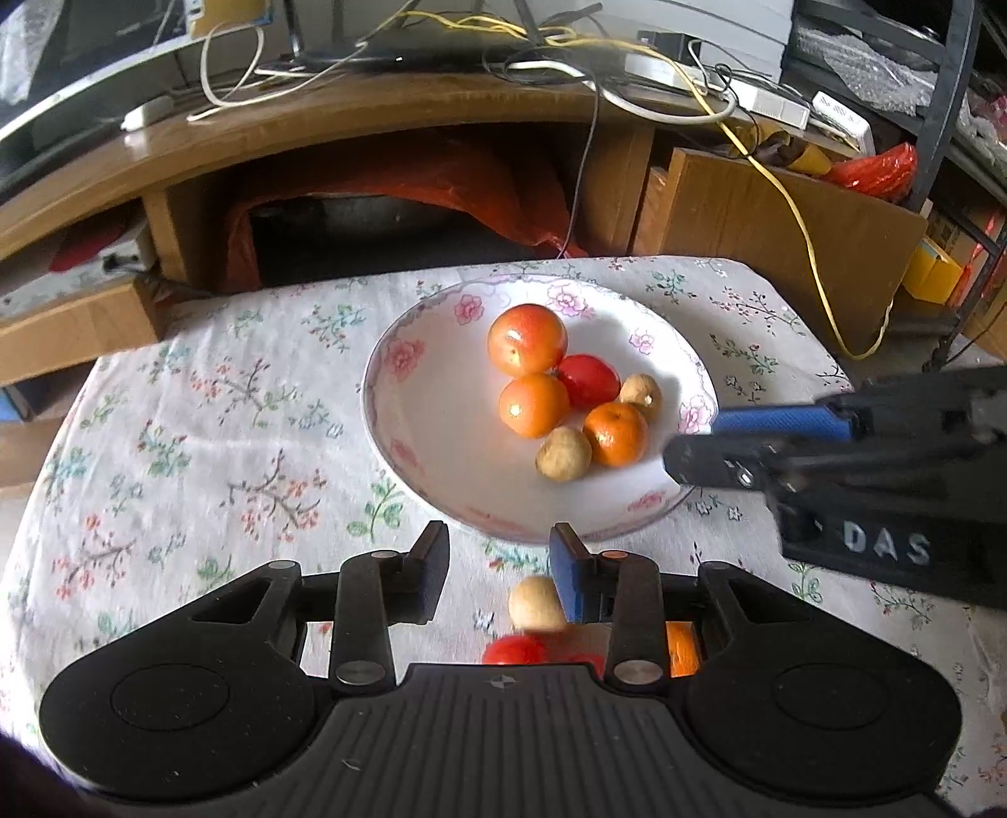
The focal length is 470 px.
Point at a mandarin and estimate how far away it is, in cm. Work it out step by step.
Pixel: (615, 433)
Edge pixels: (607, 403), (628, 466)
Apparent size = sqrt((628 - 607)^2 + (466 - 403)^2) = 66 px
Real size ≈ 3.1 cm
Depth = focal length * real size / apparent size = 470 * 3.1 / 66 = 22.1 cm
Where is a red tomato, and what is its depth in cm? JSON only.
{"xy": [589, 381], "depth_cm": 23.7}
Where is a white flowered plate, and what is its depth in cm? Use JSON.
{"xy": [441, 428], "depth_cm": 23.6}
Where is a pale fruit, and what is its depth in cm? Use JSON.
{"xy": [535, 605], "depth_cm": 17.1}
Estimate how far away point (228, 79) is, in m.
0.426
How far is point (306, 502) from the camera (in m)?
0.214
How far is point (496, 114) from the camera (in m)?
0.278
